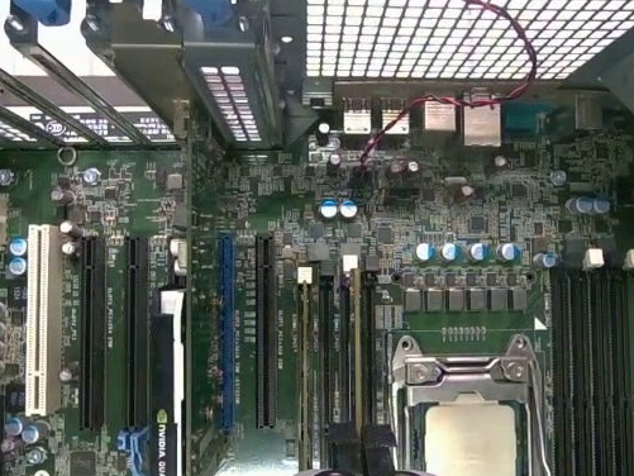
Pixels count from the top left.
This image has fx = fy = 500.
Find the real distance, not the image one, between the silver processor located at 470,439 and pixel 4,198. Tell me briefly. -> About 248 mm apart.
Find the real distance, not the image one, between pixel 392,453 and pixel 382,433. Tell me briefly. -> About 13 mm apart.
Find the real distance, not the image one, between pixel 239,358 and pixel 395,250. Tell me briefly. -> About 91 mm apart.
